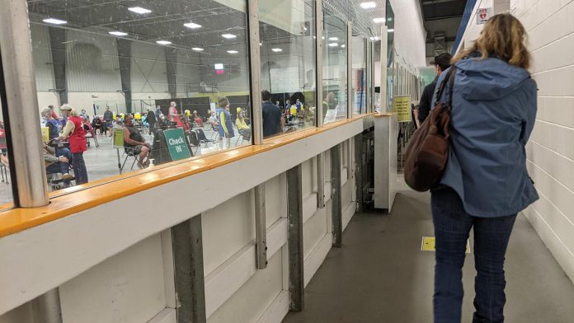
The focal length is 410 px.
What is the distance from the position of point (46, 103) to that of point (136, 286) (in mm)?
584

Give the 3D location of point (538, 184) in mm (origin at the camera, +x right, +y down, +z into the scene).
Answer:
(2250, 211, 3639)

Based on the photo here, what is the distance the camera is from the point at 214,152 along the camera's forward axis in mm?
1631

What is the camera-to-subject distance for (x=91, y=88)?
144 centimetres

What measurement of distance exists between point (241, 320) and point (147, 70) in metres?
1.17

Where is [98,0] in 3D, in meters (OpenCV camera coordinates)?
(-0.59, -0.51, 1.28)

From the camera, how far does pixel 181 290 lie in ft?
4.46

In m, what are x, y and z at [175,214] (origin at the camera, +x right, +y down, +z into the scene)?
(-0.31, 0.15, 1.14)

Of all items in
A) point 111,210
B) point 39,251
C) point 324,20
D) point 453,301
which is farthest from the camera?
point 324,20

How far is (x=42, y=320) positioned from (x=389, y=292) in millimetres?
2125

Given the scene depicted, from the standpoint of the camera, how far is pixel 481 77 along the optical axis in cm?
158

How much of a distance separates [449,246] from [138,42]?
147 centimetres

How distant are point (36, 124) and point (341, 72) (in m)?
3.23

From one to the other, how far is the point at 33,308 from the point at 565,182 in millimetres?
3178

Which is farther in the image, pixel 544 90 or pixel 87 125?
pixel 544 90

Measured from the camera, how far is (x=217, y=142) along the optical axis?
1.68m

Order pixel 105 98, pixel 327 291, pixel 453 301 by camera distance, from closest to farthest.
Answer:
pixel 105 98
pixel 453 301
pixel 327 291

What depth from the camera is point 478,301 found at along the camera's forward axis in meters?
1.79

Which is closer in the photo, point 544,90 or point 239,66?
point 239,66

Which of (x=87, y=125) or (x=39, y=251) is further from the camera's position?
(x=87, y=125)

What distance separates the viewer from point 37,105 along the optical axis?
84 centimetres

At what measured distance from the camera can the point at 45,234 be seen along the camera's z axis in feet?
2.49

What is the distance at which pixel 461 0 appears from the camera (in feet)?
63.4
